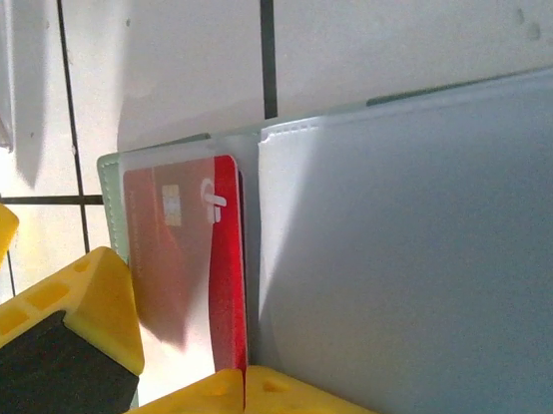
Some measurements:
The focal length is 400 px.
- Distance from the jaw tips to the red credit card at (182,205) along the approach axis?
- roughly 1 in
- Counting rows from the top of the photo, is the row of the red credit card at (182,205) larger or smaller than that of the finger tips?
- smaller
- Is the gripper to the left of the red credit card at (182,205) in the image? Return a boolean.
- false
